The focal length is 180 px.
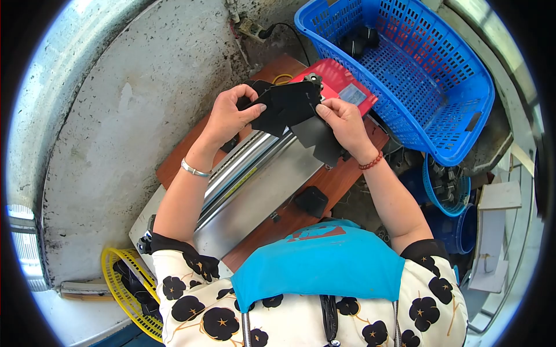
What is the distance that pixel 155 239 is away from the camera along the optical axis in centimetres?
24.8

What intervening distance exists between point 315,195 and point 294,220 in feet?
0.360

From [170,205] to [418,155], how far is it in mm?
1828

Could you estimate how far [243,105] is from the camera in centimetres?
29.0

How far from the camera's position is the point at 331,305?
0.143m

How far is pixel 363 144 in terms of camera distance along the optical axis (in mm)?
270

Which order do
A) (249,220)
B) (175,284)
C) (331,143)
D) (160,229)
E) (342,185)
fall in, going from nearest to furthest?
(175,284), (160,229), (331,143), (249,220), (342,185)

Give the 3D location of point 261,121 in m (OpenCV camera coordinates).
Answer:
(-0.033, -0.103, 0.317)

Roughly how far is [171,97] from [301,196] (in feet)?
1.887

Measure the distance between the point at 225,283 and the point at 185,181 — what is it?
0.172 m

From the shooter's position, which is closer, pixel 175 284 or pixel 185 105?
pixel 175 284

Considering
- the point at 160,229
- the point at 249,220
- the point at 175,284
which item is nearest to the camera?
the point at 175,284

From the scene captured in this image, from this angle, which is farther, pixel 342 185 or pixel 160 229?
pixel 342 185

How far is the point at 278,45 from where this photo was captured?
686 mm

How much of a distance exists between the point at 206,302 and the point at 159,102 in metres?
0.592

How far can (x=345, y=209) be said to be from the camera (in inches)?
52.75

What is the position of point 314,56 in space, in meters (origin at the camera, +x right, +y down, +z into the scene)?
(0.198, -0.671, 0.811)

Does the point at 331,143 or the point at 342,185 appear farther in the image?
the point at 342,185

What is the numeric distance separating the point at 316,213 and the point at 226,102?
441 mm

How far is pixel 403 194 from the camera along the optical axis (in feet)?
0.885

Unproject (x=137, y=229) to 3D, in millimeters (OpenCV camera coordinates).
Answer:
(-687, 253, 629)

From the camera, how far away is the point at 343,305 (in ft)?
0.466

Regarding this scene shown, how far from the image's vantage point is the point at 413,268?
15.9 cm
